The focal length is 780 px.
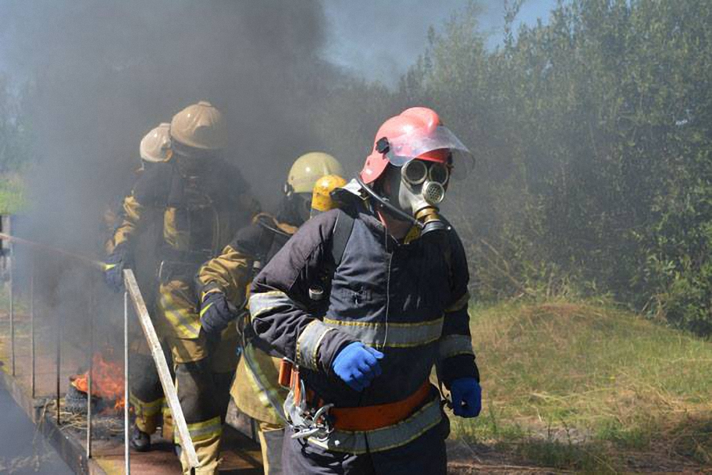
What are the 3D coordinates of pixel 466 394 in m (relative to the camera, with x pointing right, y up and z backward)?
(0.35, -0.49, -2.45)

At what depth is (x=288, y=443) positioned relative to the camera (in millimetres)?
2488

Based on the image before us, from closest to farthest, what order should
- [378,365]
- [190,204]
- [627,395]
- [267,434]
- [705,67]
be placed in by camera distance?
[378,365] < [267,434] < [190,204] < [627,395] < [705,67]

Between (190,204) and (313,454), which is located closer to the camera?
(313,454)

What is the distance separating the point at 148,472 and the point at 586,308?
6374 mm

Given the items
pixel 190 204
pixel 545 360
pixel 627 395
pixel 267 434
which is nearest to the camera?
pixel 267 434

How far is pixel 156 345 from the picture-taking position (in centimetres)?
295

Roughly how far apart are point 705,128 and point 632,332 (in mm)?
2699

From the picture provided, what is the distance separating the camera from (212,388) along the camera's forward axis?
400cm

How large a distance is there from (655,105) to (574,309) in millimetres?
2765

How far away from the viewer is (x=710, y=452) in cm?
509

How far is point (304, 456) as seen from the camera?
2.38m

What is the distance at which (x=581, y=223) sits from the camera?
1017 cm

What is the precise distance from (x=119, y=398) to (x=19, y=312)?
600cm

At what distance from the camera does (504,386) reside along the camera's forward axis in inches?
283

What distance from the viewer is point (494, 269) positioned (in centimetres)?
1095

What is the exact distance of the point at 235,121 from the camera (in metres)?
9.49

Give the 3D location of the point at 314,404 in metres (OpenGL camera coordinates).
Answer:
(-0.13, -0.51, -2.36)

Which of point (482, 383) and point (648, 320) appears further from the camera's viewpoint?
point (648, 320)

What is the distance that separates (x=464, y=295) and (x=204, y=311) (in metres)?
1.57

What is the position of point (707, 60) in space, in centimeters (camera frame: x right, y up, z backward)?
(422, 213, -935)

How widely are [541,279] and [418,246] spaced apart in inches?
333
